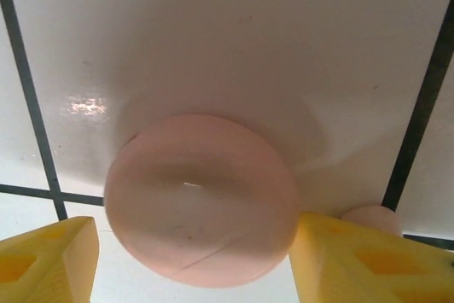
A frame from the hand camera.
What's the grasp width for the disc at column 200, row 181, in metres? 0.048
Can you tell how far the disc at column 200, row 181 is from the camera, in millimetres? 73
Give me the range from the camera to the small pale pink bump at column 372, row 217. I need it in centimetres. 8.6
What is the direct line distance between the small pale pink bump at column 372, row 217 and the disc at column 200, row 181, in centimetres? 4.8
